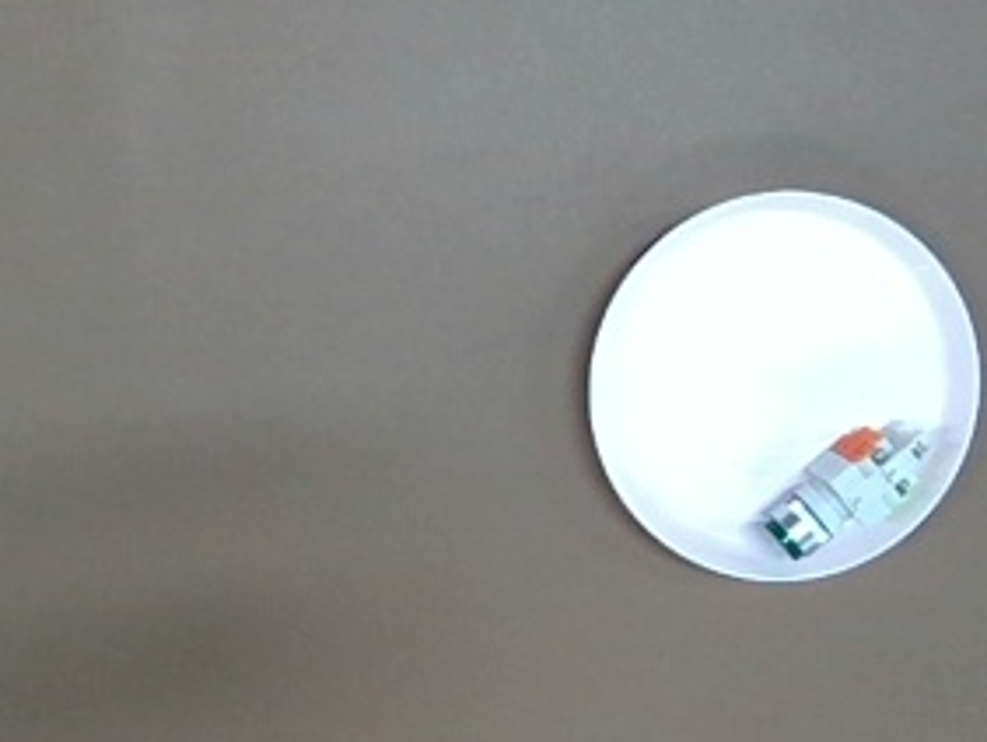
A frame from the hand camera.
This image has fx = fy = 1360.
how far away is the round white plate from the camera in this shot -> 644 mm
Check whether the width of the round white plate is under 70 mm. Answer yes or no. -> no
